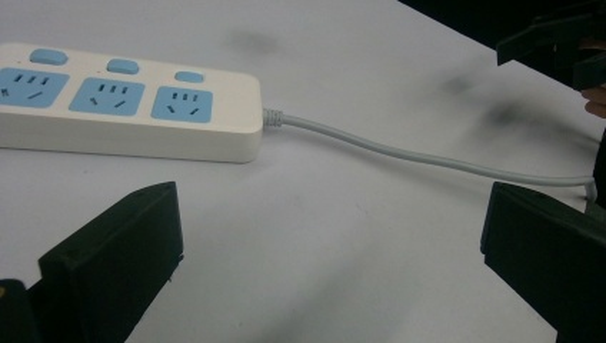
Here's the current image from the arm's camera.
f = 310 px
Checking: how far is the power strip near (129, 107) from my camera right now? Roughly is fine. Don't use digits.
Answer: Eighteen centimetres.
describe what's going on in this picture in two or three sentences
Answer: a power strip with light blue socket panels lies on a pale surface, with its cord running off to the right. two dark gripper jaws reach in from the lower left and lower right. there's also something dark in the upper right corner, with what looks like part of a hand at the edge.
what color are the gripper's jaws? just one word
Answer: black
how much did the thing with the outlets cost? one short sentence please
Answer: i can't tell its price from the photo.
